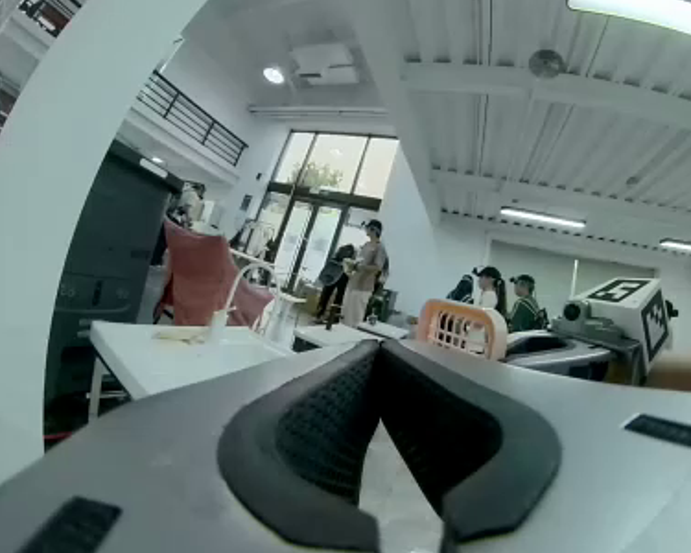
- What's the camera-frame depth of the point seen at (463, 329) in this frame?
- 0.21 m
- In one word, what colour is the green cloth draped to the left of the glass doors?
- Red
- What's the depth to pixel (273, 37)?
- 4.01 m
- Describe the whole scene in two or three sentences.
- A gripper with dark, textured fingers fills the bottom of the view, with white tables and an orange slotted plastic item beyond it. Several people, some wearing caps, are in a large white room with tall glass doors and a railing up high on the left. On the right is a white block-shaped device with black-and-white square markers on it.
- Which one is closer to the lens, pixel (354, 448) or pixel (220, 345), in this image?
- pixel (354, 448)
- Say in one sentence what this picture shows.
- A wide-angle view past a gripper's dark fingers shows a bright, high-ceilinged room with white tables, several people and tall glass doors.
